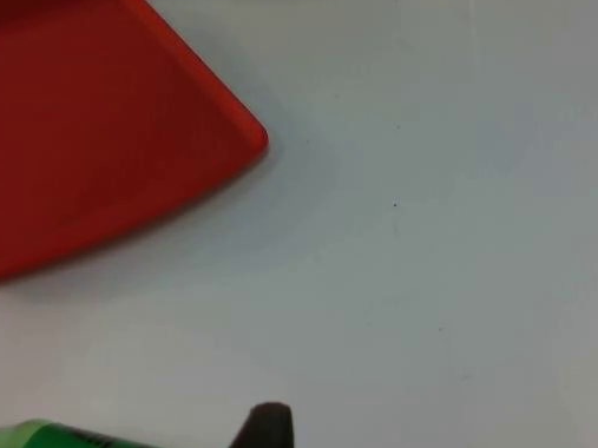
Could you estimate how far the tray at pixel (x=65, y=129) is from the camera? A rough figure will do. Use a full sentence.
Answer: The picture puts the tray at pixel (x=65, y=129) at a depth of 0.61 metres.
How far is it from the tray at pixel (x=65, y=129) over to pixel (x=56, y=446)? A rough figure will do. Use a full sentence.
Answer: Pixel (x=56, y=446) lies at a distance from the tray at pixel (x=65, y=129) of about 0.32 metres.
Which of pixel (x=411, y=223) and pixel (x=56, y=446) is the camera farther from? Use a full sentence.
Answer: Of pixel (x=411, y=223) and pixel (x=56, y=446), the one with the larger depth is pixel (x=411, y=223).
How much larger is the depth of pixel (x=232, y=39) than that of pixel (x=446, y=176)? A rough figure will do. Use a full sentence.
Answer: From the viewpoint, pixel (x=232, y=39) is farther than pixel (x=446, y=176) by approximately 0.14 metres.
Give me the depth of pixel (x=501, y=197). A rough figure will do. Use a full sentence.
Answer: Pixel (x=501, y=197) sits 0.52 metres from the camera.
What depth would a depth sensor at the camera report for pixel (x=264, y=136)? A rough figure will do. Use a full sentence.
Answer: Relative to the camera, pixel (x=264, y=136) sits at a depth of 0.57 metres.
